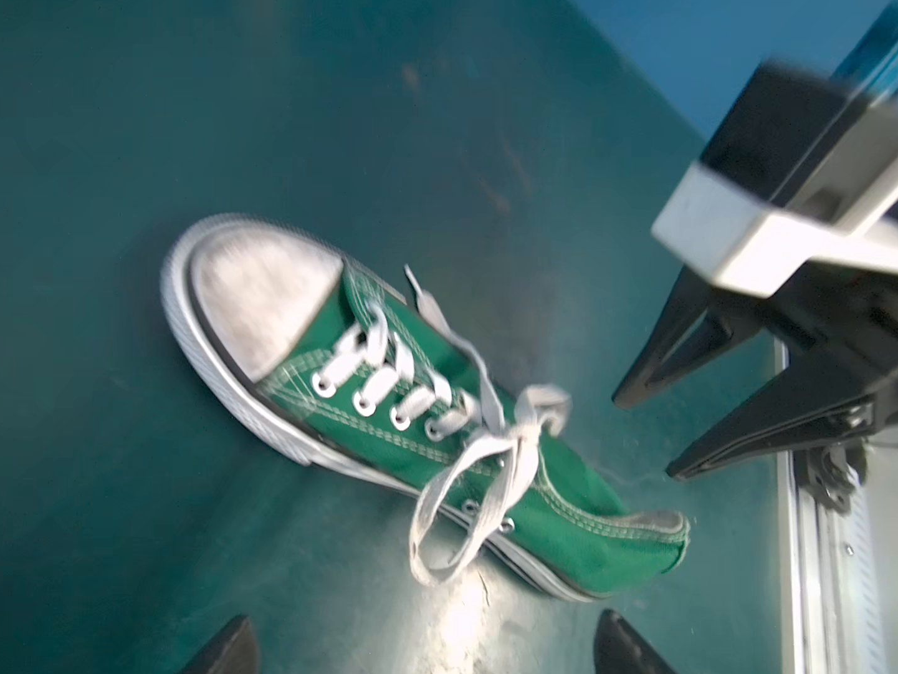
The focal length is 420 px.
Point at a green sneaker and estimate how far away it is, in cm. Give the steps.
Position in the image: (351, 378)
Edges: (196, 224), (610, 592)
Size in pixels = √((610 - 196)² + (592 - 224)²) = 554 px
Actual size ≈ 24.8 cm
Depth = focal length × actual size / size in pixels = 420 × 24.8 / 554 = 18.8 cm
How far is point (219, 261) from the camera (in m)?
0.164
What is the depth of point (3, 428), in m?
0.151
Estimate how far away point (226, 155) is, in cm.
22.1
